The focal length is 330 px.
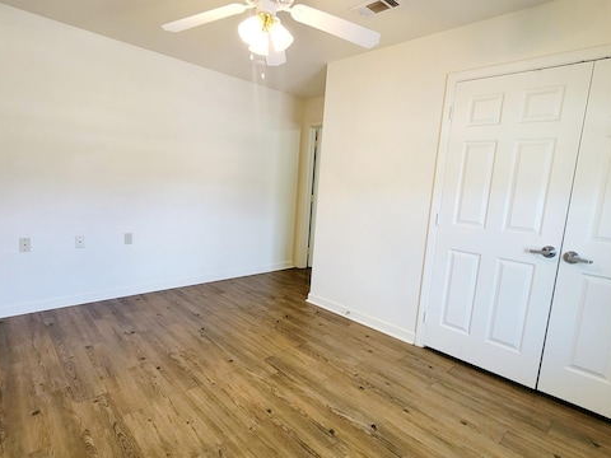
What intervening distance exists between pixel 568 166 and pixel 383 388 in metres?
1.80

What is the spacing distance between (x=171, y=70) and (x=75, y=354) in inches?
110

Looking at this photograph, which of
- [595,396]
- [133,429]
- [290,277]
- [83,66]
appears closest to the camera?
[133,429]

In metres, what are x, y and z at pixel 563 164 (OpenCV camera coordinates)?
(1.59, -0.40, 2.04)

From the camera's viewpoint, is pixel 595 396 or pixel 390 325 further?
pixel 390 325

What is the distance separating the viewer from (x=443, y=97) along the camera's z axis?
8.26 ft

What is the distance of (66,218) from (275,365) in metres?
2.33

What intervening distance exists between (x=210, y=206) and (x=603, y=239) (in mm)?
3541

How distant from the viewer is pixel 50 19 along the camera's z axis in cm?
266

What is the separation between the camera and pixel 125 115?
10.3ft

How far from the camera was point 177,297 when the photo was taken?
3464 mm

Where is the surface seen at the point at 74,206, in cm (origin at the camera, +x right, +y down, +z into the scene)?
(-213, -20, 296)

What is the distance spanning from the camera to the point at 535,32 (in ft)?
6.93

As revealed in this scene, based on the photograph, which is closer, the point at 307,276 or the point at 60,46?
the point at 60,46

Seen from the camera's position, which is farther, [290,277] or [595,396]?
[290,277]

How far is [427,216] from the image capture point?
2654 millimetres

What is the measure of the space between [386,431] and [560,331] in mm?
1309

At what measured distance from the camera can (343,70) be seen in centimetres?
314

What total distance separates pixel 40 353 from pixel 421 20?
3.57m

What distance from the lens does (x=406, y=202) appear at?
2.77m

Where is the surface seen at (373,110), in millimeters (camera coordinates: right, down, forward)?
(609, -1070, 2939)

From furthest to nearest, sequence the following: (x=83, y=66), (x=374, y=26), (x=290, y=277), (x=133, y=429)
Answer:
(x=290, y=277), (x=83, y=66), (x=374, y=26), (x=133, y=429)

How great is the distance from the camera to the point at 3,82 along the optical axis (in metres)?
2.52
